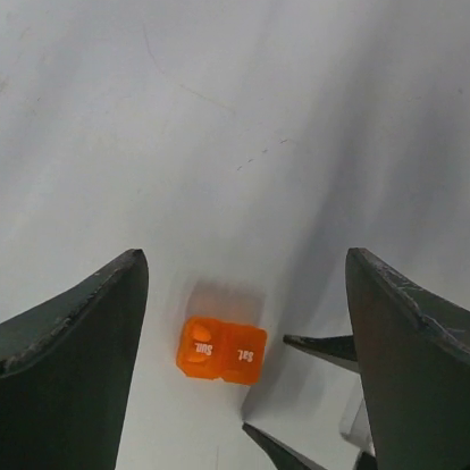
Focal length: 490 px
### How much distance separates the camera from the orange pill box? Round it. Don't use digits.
Thirty-three centimetres.

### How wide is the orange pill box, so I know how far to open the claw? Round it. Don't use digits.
Four centimetres.

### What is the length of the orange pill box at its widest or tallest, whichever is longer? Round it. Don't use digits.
Six centimetres.

